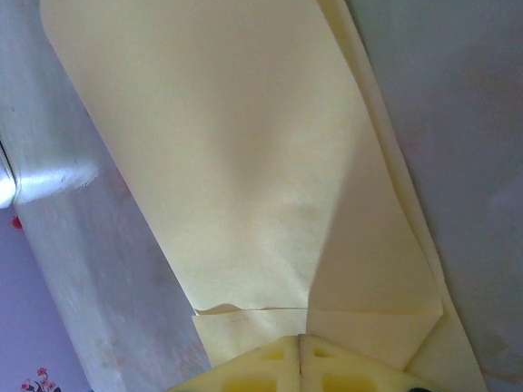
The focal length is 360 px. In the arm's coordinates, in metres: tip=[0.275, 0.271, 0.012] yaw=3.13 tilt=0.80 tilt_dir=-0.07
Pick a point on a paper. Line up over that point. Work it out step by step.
Paper: at (242, 131)
Where the gripper would land: (305, 348)
Offset right in the image ≈ -0.018 m
Offset up in the image ≈ 0.056 m
Image right, in the arm's axes = (cos(yaw), sin(yaw)) = (cos(3.13), sin(3.13)) = (-1.000, 0.012)
Image up, in the arm's axes = (-sin(yaw), cos(yaw)) = (-0.012, -1.000)
Move = offset right × image right + offset up × image up = -0.018 × (-1.000, 0.012) + 0.056 × (-0.012, -1.000) = (0.017, -0.056) m
Goal = tip + move = (0.275, 0.271) + (0.017, -0.056) = (0.292, 0.215) m
Distance to move = √(0.017² + (-0.056)²) = 0.059 m
Lined up before moving (within 0.02 m)? 0.059 ≥ 0.02, so no
